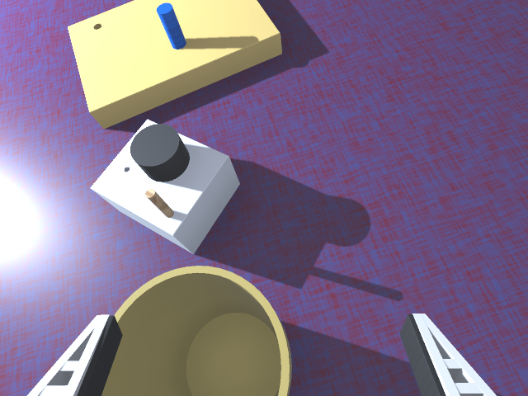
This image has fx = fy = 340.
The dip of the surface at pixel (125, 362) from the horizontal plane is 89 degrees.
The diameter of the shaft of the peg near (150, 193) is 0.6 centimetres.
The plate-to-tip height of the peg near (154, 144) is 2.1 centimetres.
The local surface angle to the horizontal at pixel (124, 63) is 0 degrees.
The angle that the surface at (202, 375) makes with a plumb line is 90 degrees.
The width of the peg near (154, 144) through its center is 3.3 centimetres.
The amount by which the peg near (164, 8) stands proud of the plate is 3.6 centimetres.
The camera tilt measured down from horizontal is 64 degrees.
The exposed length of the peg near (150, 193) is 3.0 centimetres.
